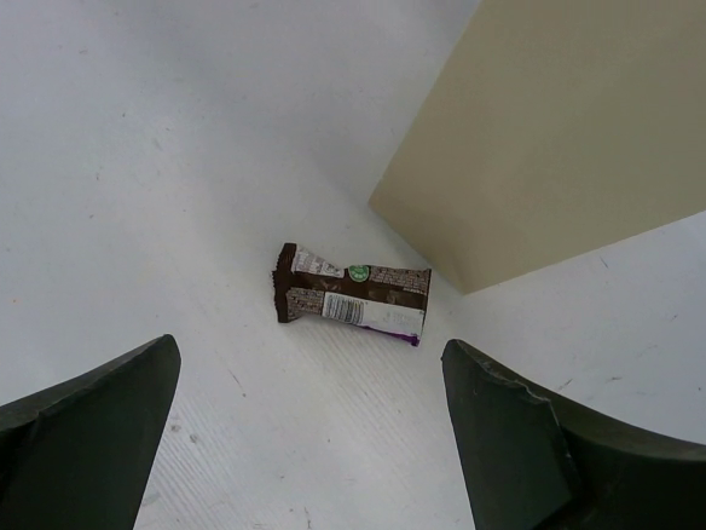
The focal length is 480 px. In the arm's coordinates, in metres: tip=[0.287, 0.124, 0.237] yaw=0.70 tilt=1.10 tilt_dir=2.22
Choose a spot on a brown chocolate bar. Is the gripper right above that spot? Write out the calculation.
Brown chocolate bar: at (382, 299)
Going straight down, the gripper lands at: (291, 379)
Gap right in the image ≈ 0.066 m
Gap up in the image ≈ 0.060 m
Image right, in the arm's axes = (cos(yaw), sin(yaw)) = (cos(0.70), sin(0.70)) = (0.765, 0.644)
Image up, in the arm's axes = (-sin(yaw), cos(yaw)) = (-0.644, 0.765)
Move = gap right · image right + gap up · image up = 0.066 · (0.765, 0.644) + 0.060 · (-0.644, 0.765) = (0.012, 0.088) m
Goal = tip + move = (0.287, 0.124) + (0.012, 0.088) = (0.299, 0.212) m
Length of the move = √(0.012² + 0.088²) = 0.089 m
Lined up (within 0.02 m)? 0.089 ≥ 0.02, so no
